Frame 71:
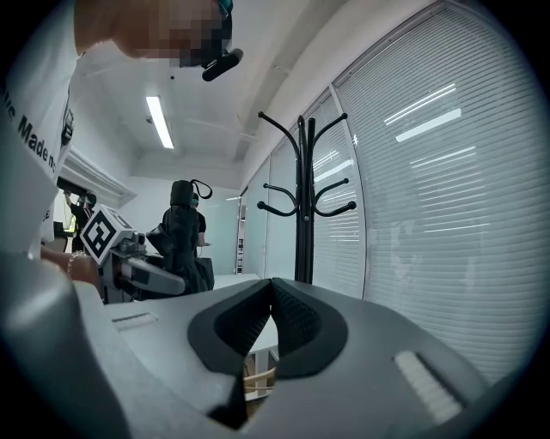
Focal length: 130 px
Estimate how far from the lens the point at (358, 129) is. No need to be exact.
Maybe 636 mm.
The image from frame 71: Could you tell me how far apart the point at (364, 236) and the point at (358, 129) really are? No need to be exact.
Roughly 653 mm in a straight line.
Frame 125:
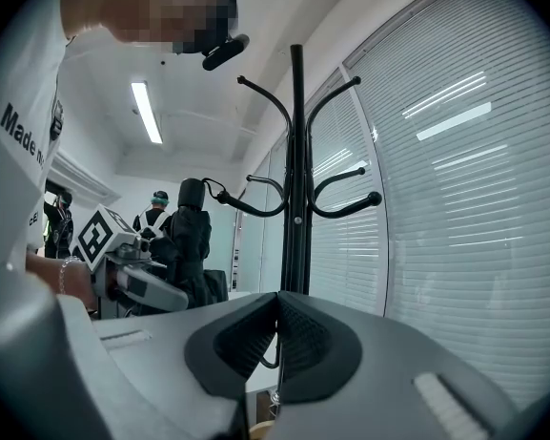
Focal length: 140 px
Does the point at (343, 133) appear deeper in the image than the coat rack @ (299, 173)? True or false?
true
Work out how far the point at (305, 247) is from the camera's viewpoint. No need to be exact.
The camera is 280 mm from the point at (305, 247).
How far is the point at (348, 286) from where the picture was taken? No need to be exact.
Approximately 573 mm.
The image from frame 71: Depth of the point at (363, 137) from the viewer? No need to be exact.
Roughly 617 mm.
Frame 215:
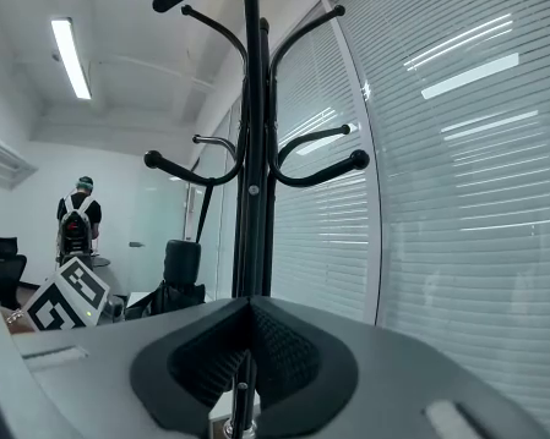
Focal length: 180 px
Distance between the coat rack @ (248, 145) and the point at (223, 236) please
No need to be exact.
~1290 mm
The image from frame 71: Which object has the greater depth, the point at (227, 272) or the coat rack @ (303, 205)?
I think the point at (227, 272).
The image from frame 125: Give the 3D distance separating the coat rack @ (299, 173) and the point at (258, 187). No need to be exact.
Looks like 2011 mm.
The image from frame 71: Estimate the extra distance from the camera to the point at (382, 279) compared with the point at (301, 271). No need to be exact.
It's 88 mm farther away.
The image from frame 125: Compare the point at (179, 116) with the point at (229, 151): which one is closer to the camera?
That would be the point at (179, 116).
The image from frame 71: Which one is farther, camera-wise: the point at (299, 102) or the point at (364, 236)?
The point at (299, 102) is the more distant one.
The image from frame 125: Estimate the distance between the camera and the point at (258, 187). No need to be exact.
It's 2228 mm away.
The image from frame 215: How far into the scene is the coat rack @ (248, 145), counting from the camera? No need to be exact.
I'd say 268 mm.
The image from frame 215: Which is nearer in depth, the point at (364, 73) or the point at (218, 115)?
The point at (364, 73), it seems.
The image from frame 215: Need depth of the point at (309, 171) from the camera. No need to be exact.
The point at (309, 171) sits about 756 mm away.
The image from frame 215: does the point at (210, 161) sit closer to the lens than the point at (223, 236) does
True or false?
false
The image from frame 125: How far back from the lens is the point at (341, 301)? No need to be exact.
591 mm.
